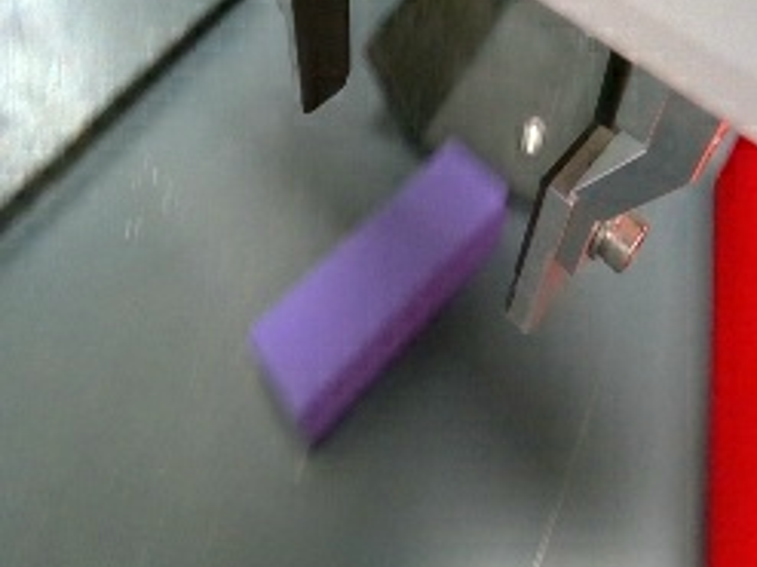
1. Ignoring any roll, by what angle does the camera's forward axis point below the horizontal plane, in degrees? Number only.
54
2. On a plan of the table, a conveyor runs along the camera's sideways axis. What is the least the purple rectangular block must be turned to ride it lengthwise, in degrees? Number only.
41
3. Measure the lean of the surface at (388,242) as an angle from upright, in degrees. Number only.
90
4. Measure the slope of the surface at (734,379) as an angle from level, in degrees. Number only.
89
